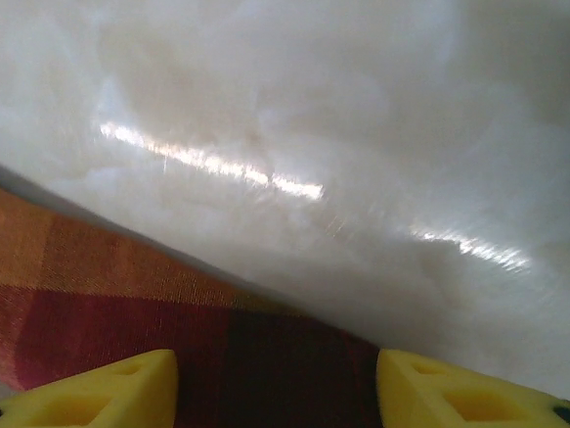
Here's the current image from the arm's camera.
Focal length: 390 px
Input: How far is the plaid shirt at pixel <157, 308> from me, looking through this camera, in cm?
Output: That's 10.5 centimetres.
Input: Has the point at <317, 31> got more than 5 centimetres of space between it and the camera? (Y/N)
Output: Y
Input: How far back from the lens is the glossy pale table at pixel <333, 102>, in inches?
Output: The depth is 3.9 inches.
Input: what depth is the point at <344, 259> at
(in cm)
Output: It's 10.4 centimetres away.
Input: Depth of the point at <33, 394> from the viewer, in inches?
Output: 2.6 inches.
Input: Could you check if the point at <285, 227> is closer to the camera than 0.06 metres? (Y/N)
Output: N
